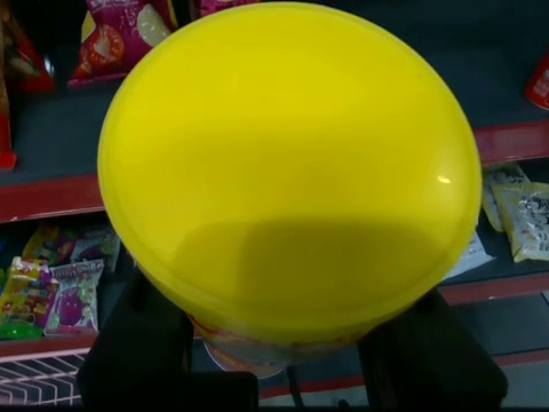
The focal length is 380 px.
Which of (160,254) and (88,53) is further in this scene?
(88,53)

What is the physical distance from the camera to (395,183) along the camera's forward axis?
0.068 m

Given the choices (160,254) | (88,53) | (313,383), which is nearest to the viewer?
(160,254)

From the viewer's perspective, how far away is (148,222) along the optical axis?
0.202 ft

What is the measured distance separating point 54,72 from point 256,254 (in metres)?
0.547

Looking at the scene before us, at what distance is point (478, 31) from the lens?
0.536 m

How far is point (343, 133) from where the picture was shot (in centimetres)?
7.1

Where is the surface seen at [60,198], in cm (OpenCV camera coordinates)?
(-21.9, -0.7, 36.1)

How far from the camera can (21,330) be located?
0.656 meters

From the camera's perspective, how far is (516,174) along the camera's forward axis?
90.5cm

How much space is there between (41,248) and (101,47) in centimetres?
52.5

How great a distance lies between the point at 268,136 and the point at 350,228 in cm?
2.2

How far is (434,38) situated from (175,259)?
56.9cm

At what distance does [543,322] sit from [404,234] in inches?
52.46

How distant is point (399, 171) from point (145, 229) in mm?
46

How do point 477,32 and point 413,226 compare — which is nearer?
point 413,226

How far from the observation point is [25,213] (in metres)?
0.361

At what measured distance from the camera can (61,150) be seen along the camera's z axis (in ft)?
1.263

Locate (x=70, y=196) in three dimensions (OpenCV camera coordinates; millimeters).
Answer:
(-208, -10, 361)

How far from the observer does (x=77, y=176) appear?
1.177ft

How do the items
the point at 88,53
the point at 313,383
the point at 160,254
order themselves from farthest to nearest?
the point at 313,383 → the point at 88,53 → the point at 160,254

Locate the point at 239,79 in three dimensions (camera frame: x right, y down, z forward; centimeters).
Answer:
(-0.7, -2.4, 7.2)

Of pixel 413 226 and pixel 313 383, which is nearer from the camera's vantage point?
pixel 413 226
